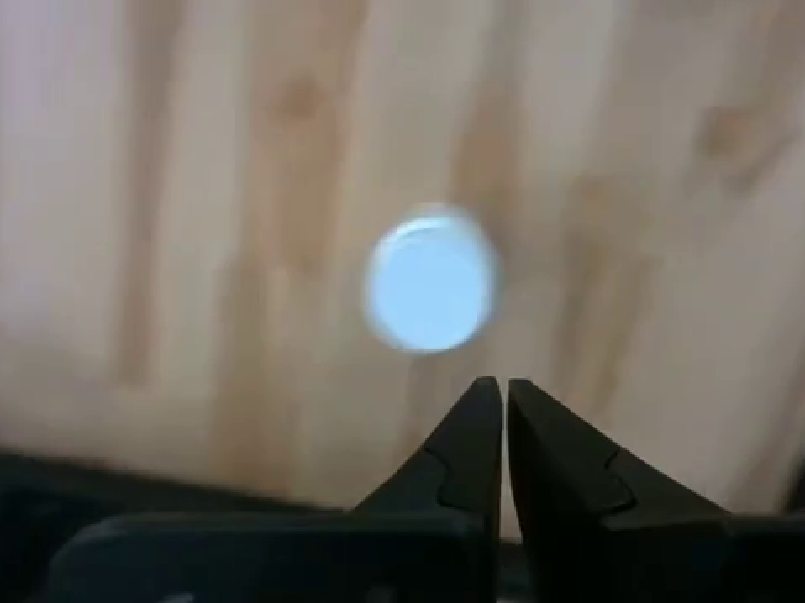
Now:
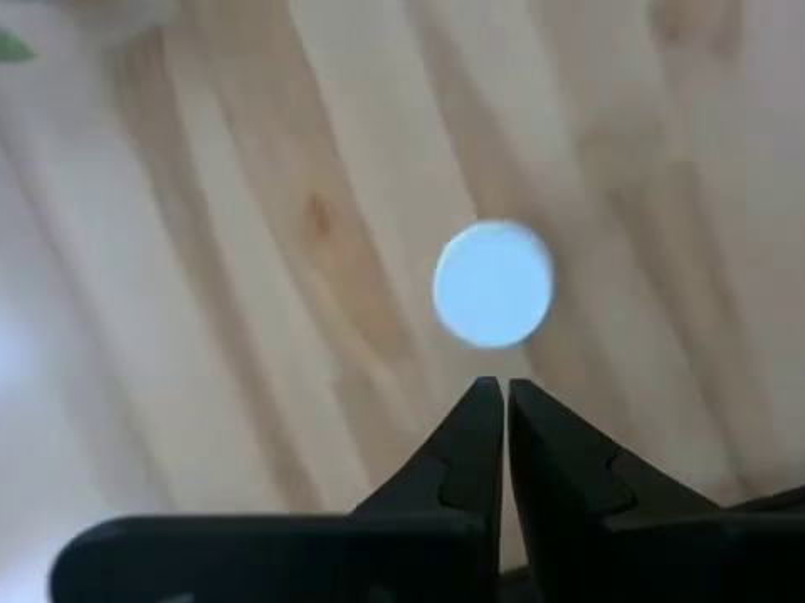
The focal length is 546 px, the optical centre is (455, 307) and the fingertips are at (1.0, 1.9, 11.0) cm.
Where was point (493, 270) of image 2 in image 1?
[440, 278]
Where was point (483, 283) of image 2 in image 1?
[425, 283]
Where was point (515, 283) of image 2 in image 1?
[453, 299]
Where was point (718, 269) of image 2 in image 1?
[619, 356]
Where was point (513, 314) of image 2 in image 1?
[436, 325]
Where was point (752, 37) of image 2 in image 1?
[769, 190]
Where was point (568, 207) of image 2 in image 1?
[534, 233]
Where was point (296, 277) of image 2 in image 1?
[245, 143]
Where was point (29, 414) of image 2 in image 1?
out of view
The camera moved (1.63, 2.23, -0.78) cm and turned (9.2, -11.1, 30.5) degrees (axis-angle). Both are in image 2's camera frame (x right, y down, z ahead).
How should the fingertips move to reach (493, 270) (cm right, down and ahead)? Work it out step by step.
Match in image 1: (440, 278)
Lens distortion: small
Without the rotation = (440, 278) rotated by (-9.2, 11.1, -30.5) degrees = (552, 346)
Shift in y = 346 - 270 = 76 px
Pixels from centre = 346 - 307 = 39 px
Depth = (focal length * move down - pixels from centre * move ahead) / shift = (546 * 2.23 - 39 * (-0.78)) / 76 = (1217.58 - (-30.42)) / 76 = 1248 / 76 = 16.4 cm
Right of the camera = (x - centre x) * depth / focal length = (493 - 455) * 16.4 / 546 = 1.1 cm
Down from the camera = (y - centre y) * depth / focal length = (270 - 307) * 16.4 / 546 = -1.1 cm
Offset = (right, down, depth) - fingertips = (1.1, -1.1, 16.4) - (1.0, 1.9, 11.0) = (0.1, -3.0, 5.4) cm
If I closed now, would that point be between the fingertips? no
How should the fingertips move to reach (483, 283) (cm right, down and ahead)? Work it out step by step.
Match in image 1: (425, 283)
Lens distortion: small
Without the rotation = (425, 283) rotated by (-9.2, 11.1, -30.5) degrees = (542, 358)
Shift in y = 358 - 283 = 75 px
Pixels from centre = 358 - 307 = 51 px
Depth = (focal length * move down - pixels from centre * move ahead) / shift = (546 * 2.23 - 51 * (-0.78)) / 75 = (1217.58 - (-39.78)) / 75 = 1257.36 / 75 = 16.8 cm
Right of the camera = (x - centre x) * depth / focal length = (483 - 455) * 16.8 / 546 = 0.9 cm
Down from the camera = (y - centre y) * depth / focal length = (283 - 307) * 16.8 / 546 = -0.7 cm
Offset = (right, down, depth) - fingertips = (0.9, -0.7, 16.8) - (1.0, 1.9, 11.0) = (-0.1, -2.6, 5.8) cm
If I closed now, would that point be between the fingertips? no
